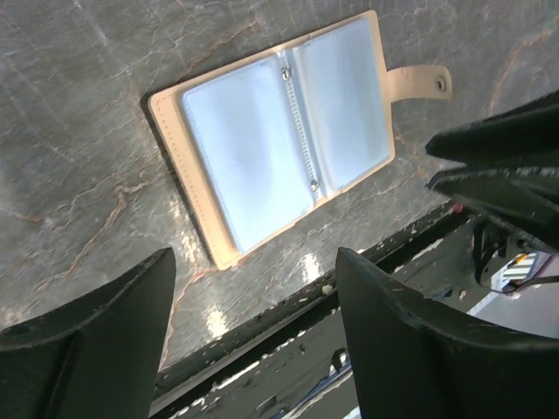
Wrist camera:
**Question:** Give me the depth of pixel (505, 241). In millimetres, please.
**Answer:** I'd say 407 millimetres.

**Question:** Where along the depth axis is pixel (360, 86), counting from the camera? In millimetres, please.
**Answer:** 236 millimetres.

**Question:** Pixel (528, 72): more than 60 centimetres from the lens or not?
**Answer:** Nope.

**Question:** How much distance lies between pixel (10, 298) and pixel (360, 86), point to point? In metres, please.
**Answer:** ~0.219 metres

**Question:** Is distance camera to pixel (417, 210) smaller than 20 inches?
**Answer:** Yep.

